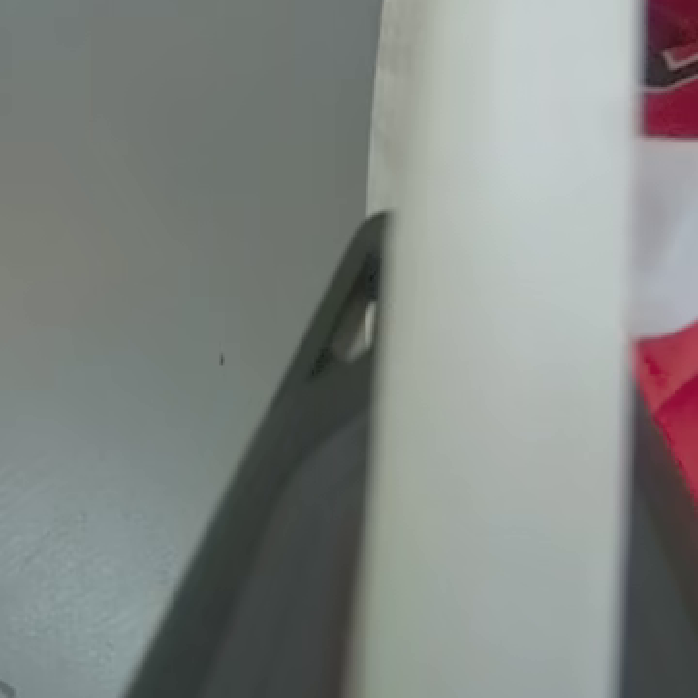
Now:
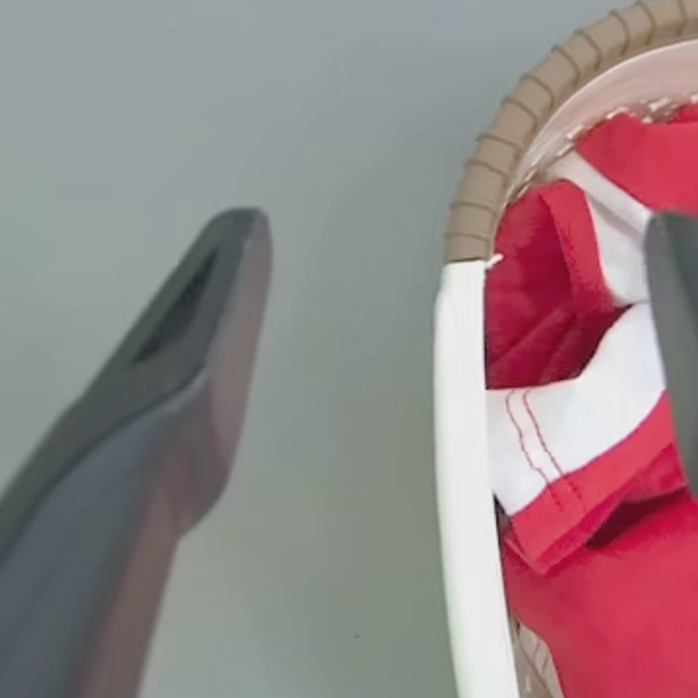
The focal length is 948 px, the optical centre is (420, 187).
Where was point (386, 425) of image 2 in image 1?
[258, 119]
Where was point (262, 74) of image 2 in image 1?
out of view
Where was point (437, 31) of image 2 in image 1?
out of view
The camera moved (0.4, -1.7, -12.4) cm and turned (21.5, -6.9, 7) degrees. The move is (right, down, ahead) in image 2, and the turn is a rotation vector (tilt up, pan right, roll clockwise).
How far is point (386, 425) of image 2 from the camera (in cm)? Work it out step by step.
Same point in image 1: (258, 119)
Lens distortion: small
Corrected for the turn = (258, 119) rotated by (-21.5, 6.9, -7) degrees = (385, 496)
Parallax in y = 496 − 425 = 71 px
Pixels from centre = 496 − 187 = 309 px
Depth = (focal length × move down − pixels from centre × move ahead) ÷ parallax = (948 × (-1.7) − 309 × (-12.4)) ÷ 71 = (-1611.6 − (-3831.6)) ÷ 71 = 2220 ÷ 71 = 31.3 cm
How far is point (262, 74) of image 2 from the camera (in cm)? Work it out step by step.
Same point in image 1: out of view, so can't triangulate
Depth by eye ≈ 33.2 cm
